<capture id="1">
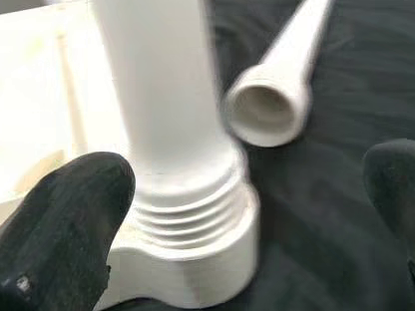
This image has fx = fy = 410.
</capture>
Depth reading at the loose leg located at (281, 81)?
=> 247 mm, roughly.
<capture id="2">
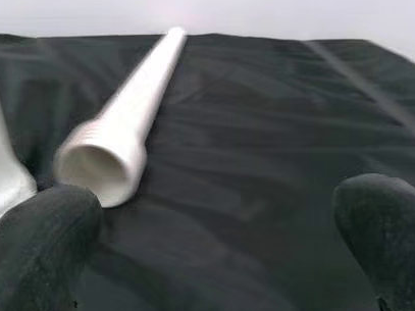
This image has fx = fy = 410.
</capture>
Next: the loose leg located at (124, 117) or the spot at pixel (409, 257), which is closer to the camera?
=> The spot at pixel (409, 257) sits closer.
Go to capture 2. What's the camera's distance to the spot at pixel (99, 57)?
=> Its depth is about 482 mm.
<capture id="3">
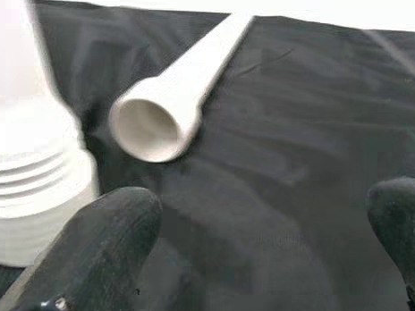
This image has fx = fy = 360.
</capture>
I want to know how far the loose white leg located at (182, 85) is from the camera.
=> 251 mm from the camera.
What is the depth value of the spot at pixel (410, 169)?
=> It's about 237 mm away.
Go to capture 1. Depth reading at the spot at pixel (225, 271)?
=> Approximately 177 mm.
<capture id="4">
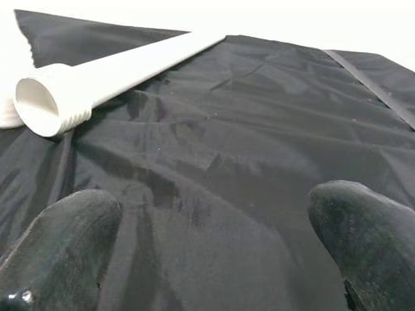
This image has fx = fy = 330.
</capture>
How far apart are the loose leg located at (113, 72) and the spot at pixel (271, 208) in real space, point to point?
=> I'd say 196 mm.
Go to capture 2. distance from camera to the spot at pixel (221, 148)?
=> About 320 mm from the camera.
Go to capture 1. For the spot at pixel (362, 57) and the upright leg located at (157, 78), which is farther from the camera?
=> The spot at pixel (362, 57) is further away.
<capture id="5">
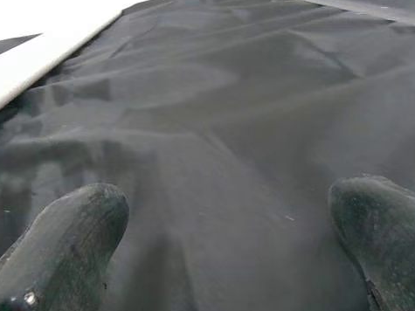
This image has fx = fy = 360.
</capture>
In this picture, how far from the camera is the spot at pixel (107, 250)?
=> About 84 mm from the camera.
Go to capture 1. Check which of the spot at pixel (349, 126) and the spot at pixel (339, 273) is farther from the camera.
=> The spot at pixel (349, 126) lies farther out.
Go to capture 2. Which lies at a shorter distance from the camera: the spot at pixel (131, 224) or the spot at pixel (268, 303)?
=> The spot at pixel (268, 303) is closest.
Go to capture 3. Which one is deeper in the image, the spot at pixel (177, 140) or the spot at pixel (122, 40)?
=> The spot at pixel (122, 40) is the farther one.
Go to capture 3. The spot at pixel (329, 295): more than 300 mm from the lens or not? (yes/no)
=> no
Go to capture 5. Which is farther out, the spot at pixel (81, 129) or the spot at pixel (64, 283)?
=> The spot at pixel (81, 129) is the farther one.
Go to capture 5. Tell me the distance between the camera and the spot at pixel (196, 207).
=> Its depth is about 132 mm.
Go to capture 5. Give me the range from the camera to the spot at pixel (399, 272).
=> Roughly 73 mm.
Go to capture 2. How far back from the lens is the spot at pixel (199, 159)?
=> Estimated at 306 mm.
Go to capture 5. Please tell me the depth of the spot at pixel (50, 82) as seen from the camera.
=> Around 313 mm.
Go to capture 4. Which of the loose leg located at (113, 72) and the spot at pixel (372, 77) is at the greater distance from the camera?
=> Looks like the spot at pixel (372, 77).
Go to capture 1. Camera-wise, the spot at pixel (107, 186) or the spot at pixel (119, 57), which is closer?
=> Should be the spot at pixel (107, 186).
